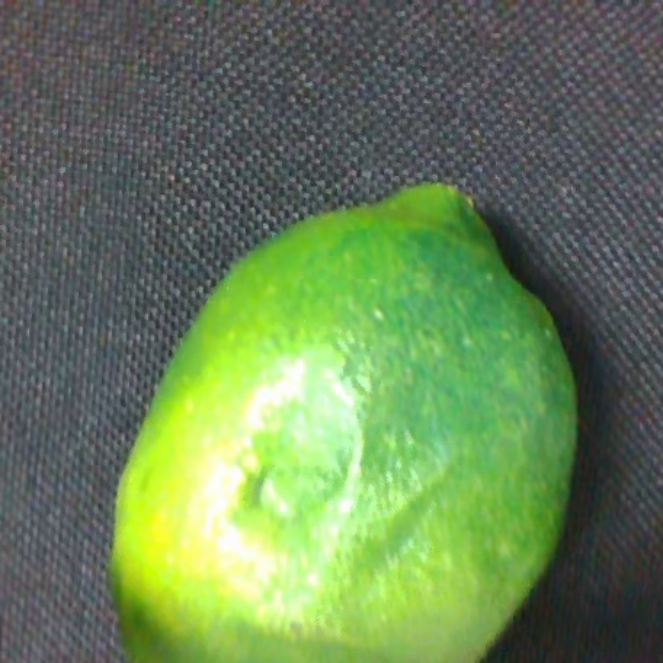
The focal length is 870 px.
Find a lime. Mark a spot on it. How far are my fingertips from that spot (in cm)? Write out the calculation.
Where the fingertips would meet: pixel (331, 579), depth ≈ 12.0 cm
Lime: pixel (340, 500), depth ≈ 10.8 cm
Forward = object depth - fingertip depth = 10.8 - 12.0 = -1.2 cm
Right of the fingertips ≈ 0.1 cm
Down from the fingertips ≈ -1.3 cm
Total distance = sqrt(forward^2 + right^2 + down^2) = sqrt((-1.2)^2 + 0.1^2 + (-1.3)^2) = 1.8 cm
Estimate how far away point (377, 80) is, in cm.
15.9
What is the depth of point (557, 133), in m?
0.161
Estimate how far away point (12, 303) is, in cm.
16.2
